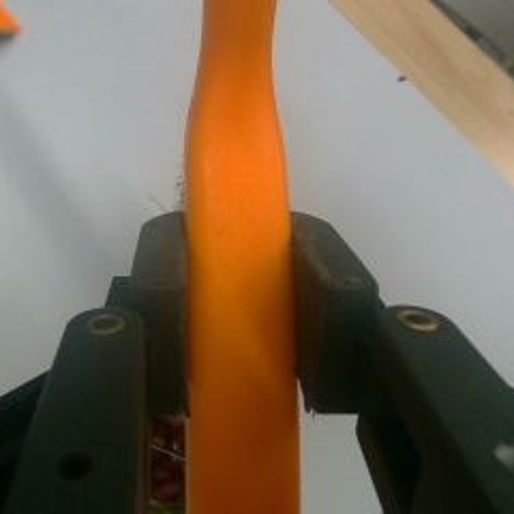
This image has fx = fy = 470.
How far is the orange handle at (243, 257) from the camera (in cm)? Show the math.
Actual size ≈ 1.9 cm
Edges: (189, 257), (290, 257)
Size in the image = 290 - 189 = 101 px
Distance = focal length · actual size / size in the image = 470 · 1.9 / 101 = 8.8 cm
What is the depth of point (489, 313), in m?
0.239
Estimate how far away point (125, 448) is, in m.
0.050
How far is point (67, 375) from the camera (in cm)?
6.2
